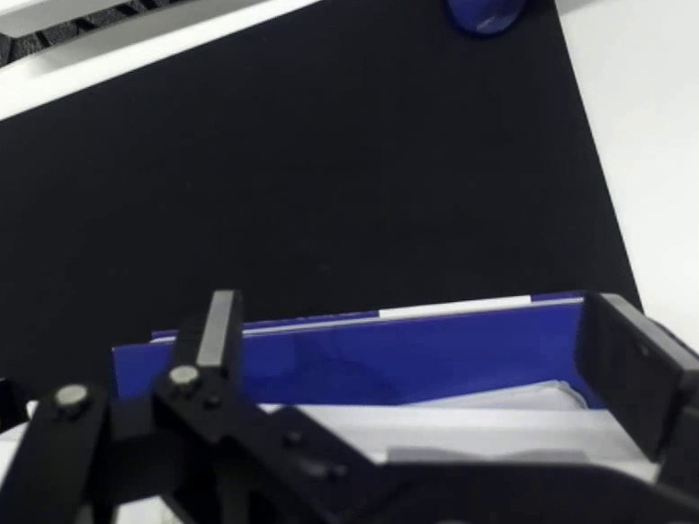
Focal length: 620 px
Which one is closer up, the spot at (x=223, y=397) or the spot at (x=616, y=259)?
the spot at (x=223, y=397)
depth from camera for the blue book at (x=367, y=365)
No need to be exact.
roughly 23 centimeters
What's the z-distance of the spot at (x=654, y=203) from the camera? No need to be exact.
roughly 25 centimeters
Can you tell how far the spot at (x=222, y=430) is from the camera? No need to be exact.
roughly 10 centimeters
